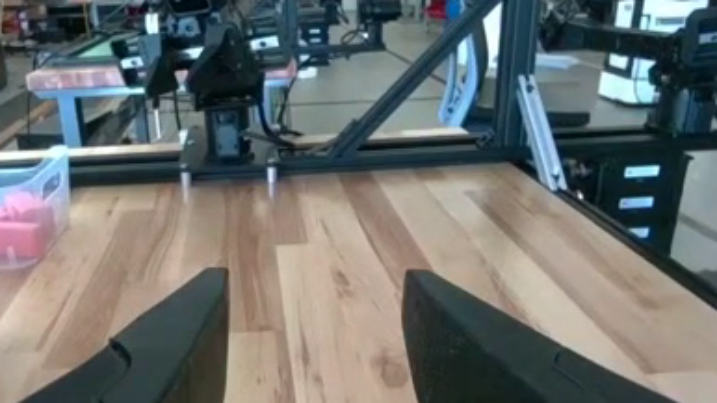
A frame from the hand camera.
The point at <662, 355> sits 17.0 in from the camera.
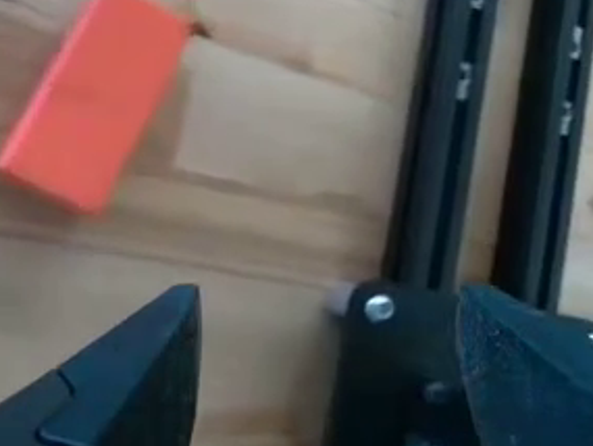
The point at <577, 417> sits 2.9 in from the camera.
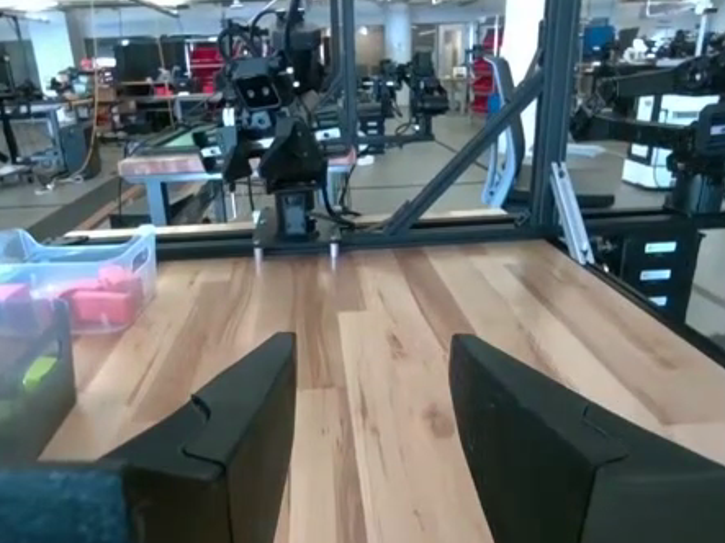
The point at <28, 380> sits 13.7 in from the camera.
